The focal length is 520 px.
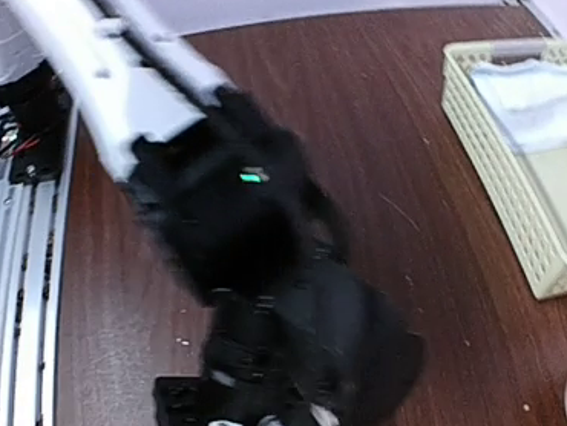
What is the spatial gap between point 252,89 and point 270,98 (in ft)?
0.096

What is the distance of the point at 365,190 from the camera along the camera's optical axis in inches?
21.17

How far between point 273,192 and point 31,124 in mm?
469

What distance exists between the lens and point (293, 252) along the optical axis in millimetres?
259

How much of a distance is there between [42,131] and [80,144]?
54 millimetres

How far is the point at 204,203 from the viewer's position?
0.737 ft

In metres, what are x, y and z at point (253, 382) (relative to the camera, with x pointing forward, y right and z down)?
(0.287, -0.016, 0.097)

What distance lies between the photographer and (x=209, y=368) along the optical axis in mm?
302

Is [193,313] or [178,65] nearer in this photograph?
[178,65]

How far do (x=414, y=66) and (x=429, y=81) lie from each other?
1.32 inches

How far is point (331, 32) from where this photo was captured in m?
0.703

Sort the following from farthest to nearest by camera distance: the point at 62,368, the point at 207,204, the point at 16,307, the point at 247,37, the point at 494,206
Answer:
the point at 247,37 → the point at 494,206 → the point at 16,307 → the point at 62,368 → the point at 207,204

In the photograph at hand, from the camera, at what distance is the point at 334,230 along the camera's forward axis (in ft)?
0.899

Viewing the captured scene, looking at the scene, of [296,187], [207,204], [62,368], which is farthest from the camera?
[62,368]

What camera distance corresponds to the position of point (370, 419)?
0.768ft

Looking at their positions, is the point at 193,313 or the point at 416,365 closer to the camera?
the point at 416,365

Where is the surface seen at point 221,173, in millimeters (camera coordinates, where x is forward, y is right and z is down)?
(230, -27, -17)

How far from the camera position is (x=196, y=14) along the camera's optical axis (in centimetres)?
77.2

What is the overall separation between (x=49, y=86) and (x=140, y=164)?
0.427m

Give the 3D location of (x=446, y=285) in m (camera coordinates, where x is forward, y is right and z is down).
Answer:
(0.470, 0.154, 0.066)

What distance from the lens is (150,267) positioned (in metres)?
0.492

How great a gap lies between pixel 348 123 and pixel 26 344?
42.2cm

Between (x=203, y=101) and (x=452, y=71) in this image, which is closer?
(x=203, y=101)
